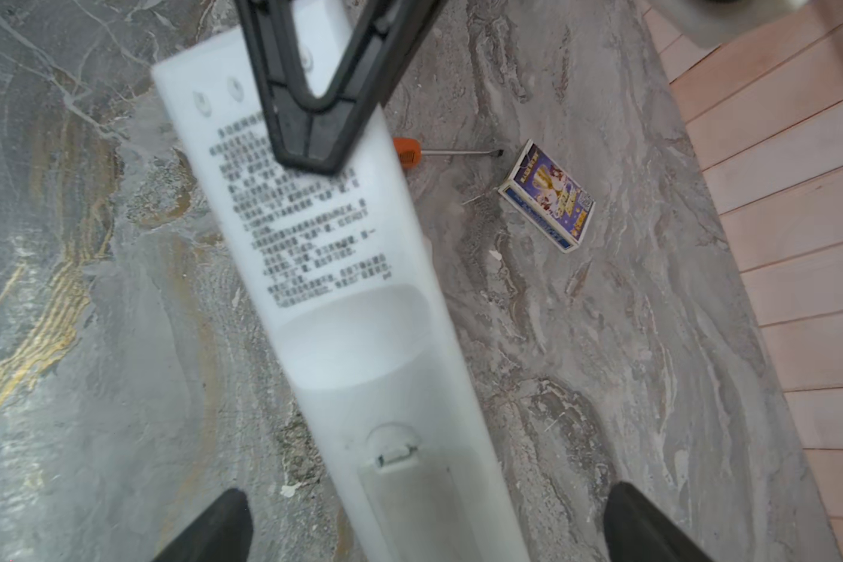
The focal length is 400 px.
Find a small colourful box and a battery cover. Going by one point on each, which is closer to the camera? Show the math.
Small colourful box: pixel (548, 195), depth ≈ 36.8 cm
Battery cover: pixel (422, 525), depth ≈ 11.7 cm
Comparison: 11.7 < 36.8
Closer to the camera: battery cover
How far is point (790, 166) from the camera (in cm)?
49.0
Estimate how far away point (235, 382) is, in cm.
23.7
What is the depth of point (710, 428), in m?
0.40
